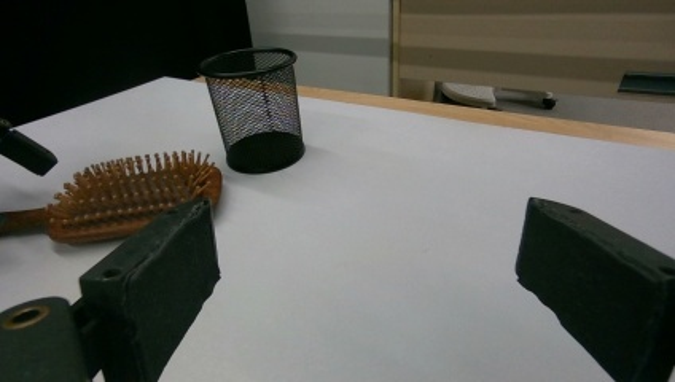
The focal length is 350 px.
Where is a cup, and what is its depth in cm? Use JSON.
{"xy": [257, 109], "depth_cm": 30.0}
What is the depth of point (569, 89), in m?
1.225
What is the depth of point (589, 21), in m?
1.088
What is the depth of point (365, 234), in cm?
25.2
